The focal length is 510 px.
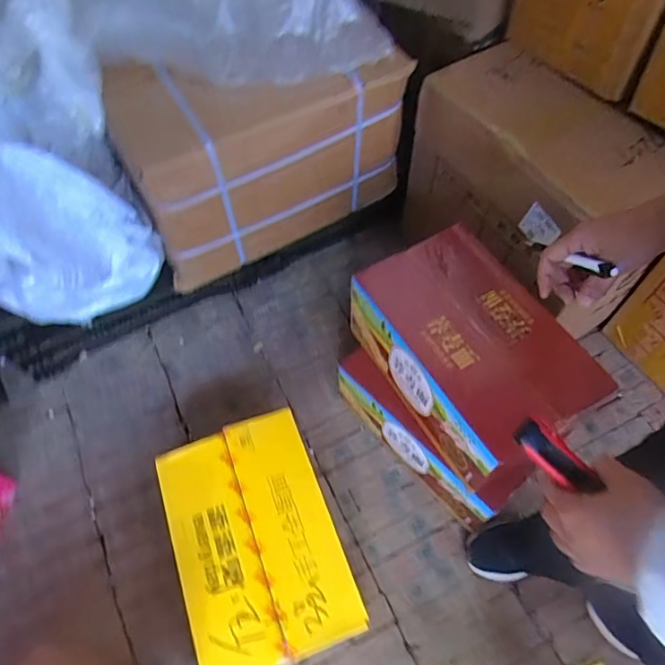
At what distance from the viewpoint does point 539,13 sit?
0.915 metres

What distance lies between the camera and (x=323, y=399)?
1143 millimetres

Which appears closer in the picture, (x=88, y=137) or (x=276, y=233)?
(x=88, y=137)

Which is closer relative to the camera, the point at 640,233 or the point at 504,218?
the point at 640,233

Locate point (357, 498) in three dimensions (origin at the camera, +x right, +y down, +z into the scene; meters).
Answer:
(0.050, 0.341, 1.045)

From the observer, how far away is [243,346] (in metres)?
1.216

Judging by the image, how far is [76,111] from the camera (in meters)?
0.804

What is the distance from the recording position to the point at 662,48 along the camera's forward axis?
0.805 meters

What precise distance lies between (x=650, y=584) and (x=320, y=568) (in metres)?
0.619

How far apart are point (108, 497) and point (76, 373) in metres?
0.309

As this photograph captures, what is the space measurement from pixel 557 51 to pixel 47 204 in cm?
92.0

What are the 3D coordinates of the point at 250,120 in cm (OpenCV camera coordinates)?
(-13.4, -34.6, 83.3)

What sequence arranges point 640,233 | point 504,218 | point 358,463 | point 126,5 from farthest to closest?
1. point 358,463
2. point 504,218
3. point 126,5
4. point 640,233

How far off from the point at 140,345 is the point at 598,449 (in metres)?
1.043

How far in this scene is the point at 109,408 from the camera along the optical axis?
1188 mm

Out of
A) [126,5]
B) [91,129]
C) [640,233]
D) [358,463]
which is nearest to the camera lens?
[640,233]

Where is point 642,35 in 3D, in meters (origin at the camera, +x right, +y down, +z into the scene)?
(0.501, -0.480, 0.825)

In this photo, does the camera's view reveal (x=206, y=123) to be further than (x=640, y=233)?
Yes

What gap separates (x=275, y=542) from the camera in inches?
33.91

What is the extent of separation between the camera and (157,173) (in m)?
0.792

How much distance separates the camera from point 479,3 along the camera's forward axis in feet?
3.315

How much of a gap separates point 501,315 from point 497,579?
1.677 ft

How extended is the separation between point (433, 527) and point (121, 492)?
25.31 inches
